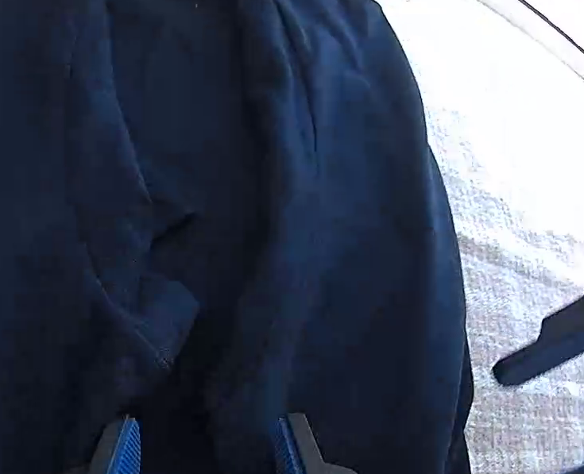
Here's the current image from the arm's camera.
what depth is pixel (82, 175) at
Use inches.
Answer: Pixel (82, 175) sits 5.7 inches from the camera.
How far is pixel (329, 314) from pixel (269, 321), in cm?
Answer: The distance of pixel (329, 314) from pixel (269, 321) is about 2.3 centimeters.
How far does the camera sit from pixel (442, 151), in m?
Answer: The z-distance from the camera to pixel (442, 151) is 0.286 meters.
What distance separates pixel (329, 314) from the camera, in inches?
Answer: Along the camera's viewing axis, pixel (329, 314) is 6.0 inches out.
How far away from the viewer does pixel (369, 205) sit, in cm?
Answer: Pixel (369, 205) sits 18.4 centimeters from the camera.
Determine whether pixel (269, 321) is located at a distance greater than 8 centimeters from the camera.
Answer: Yes
